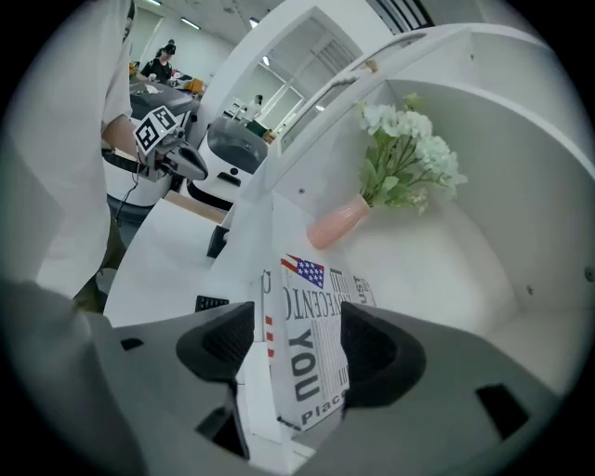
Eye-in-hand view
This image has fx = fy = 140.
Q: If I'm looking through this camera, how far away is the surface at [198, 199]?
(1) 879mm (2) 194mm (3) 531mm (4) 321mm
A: 1
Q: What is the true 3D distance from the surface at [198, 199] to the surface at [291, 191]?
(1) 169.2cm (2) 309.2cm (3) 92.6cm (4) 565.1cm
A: 3
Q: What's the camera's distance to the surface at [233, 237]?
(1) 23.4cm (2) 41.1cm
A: 2
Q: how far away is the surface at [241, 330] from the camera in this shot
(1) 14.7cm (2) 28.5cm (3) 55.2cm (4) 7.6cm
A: 4
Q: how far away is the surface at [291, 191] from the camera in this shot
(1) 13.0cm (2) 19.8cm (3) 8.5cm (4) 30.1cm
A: 4
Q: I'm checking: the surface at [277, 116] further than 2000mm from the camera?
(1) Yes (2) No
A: 1
